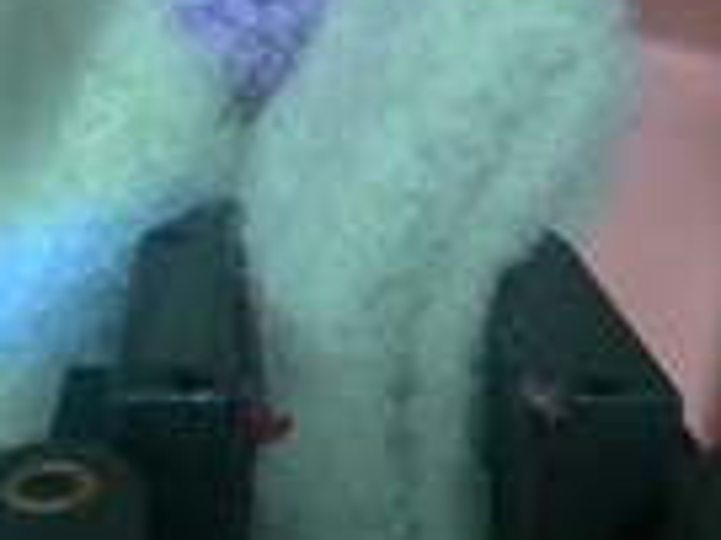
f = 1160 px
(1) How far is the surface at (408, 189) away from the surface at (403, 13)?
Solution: 1.5 centimeters.
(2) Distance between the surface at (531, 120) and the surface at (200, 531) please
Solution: 4.0 centimeters.
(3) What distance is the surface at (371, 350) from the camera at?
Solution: 8.6 centimeters.
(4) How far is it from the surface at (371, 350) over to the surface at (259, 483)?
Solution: 1.3 centimeters.
